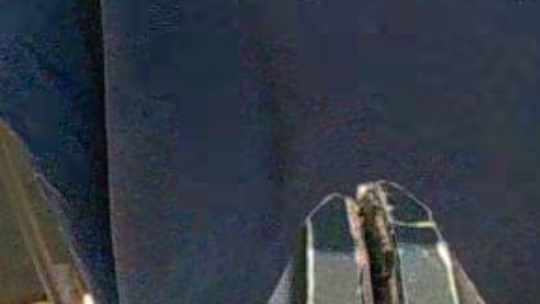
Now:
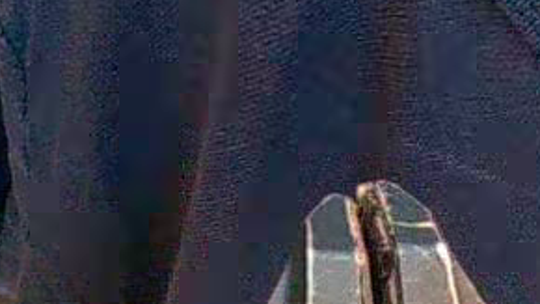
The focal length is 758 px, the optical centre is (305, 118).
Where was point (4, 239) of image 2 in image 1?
out of view
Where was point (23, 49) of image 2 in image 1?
out of view
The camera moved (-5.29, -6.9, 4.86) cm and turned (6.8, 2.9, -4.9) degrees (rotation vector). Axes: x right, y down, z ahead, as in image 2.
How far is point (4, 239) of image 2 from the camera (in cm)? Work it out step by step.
Same point in image 1: out of view, so can't triangulate
Estimated depth ~ 29.1 cm
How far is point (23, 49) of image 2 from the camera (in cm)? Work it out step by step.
Same point in image 1: out of view, so can't triangulate
Estimated depth ~ 23.0 cm
